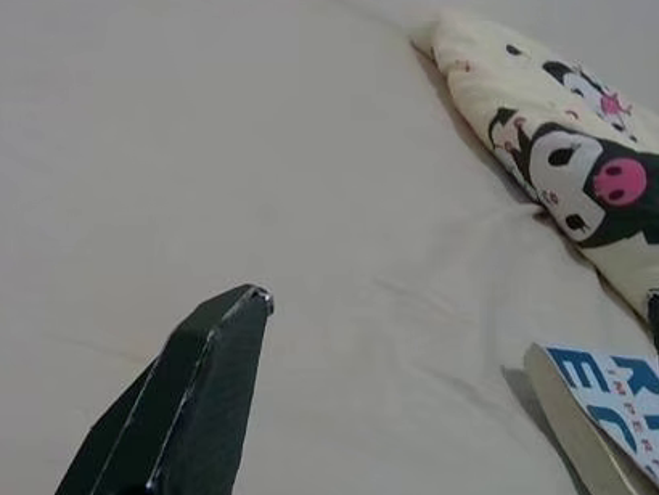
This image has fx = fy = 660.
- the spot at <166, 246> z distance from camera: 31.9 cm
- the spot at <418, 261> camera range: 41.9 cm
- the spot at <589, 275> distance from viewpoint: 54.2 cm
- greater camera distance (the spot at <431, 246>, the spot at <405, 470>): The spot at <431, 246>
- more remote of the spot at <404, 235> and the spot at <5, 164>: The spot at <404, 235>
